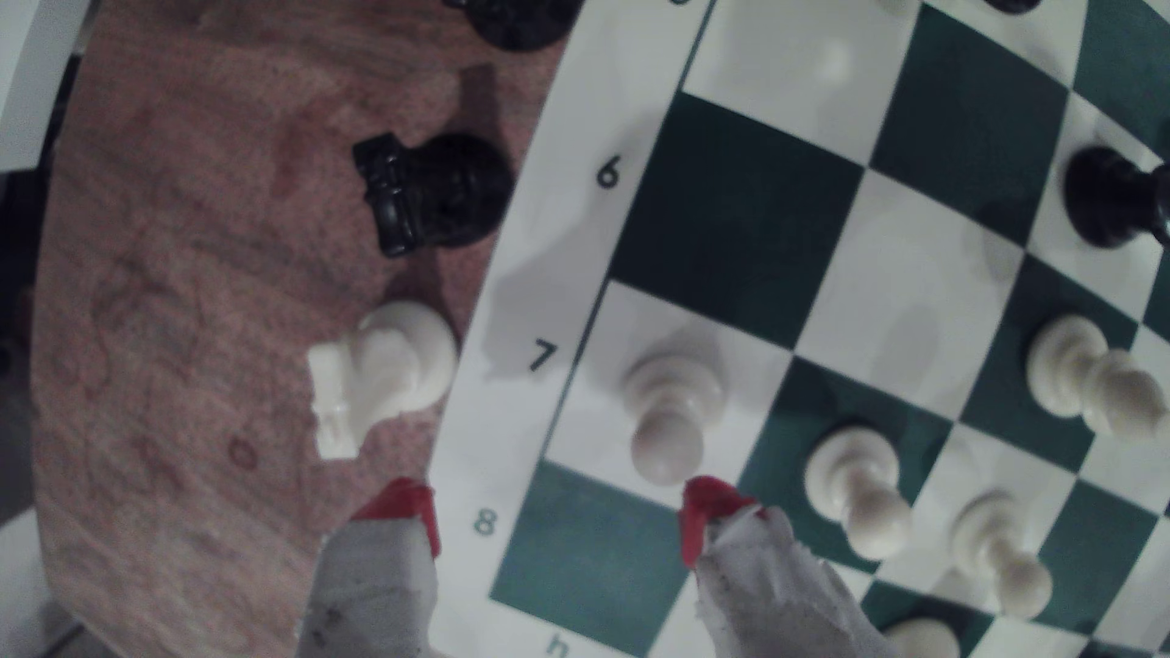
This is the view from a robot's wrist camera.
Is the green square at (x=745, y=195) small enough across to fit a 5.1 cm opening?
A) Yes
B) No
A) Yes
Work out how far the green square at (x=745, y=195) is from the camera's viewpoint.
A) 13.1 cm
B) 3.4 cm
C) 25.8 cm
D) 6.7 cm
A) 13.1 cm
